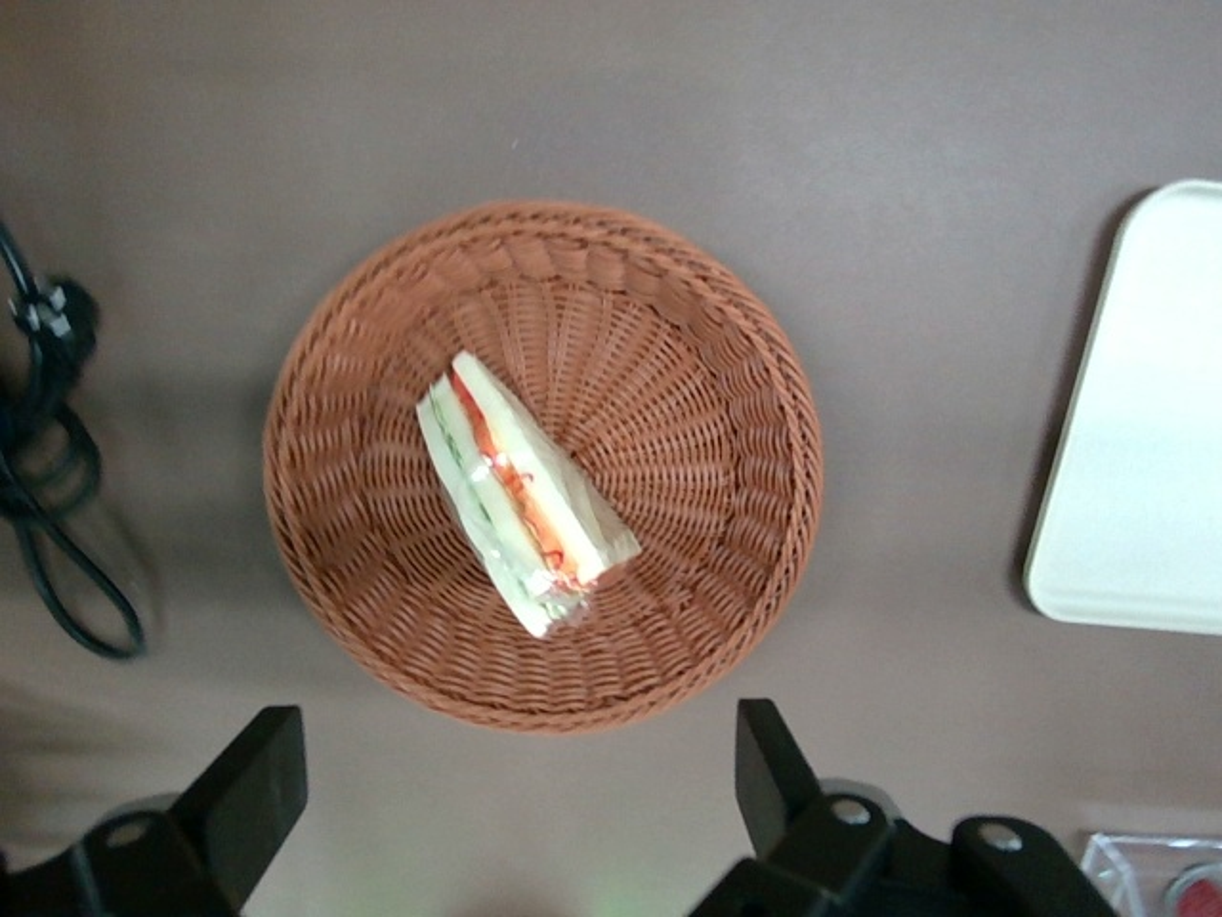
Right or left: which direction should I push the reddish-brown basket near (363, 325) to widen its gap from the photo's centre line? left
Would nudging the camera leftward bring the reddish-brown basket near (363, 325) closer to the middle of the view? yes
